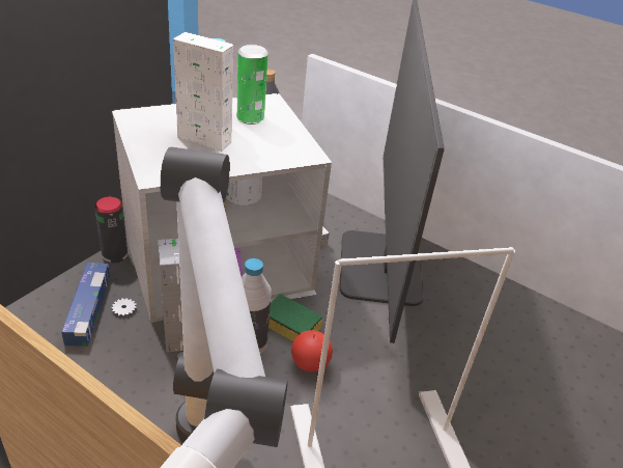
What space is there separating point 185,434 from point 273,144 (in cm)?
51.6

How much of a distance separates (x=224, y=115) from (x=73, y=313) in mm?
449

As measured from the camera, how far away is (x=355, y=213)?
5.045ft

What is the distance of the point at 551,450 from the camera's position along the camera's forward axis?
1.061 meters

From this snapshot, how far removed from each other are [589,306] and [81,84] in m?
1.311

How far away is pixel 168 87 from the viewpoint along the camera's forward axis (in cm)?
176.5

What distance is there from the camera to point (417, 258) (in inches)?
31.41

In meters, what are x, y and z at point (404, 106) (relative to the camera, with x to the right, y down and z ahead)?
(0.179, -0.244, 1.265)

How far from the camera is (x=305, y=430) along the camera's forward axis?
1.029 m

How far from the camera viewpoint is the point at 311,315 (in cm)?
120.6

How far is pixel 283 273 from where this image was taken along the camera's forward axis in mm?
1327

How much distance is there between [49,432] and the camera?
1.111 meters

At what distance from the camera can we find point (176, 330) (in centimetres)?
111.4

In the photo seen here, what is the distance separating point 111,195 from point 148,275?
703mm

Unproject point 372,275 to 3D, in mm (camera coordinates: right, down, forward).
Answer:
(127, 86, 1349)

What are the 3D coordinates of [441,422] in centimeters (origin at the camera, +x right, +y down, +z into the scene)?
(21.3, 31.1, 106.8)

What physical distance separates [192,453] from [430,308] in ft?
2.783

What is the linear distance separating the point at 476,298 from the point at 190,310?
0.706 metres
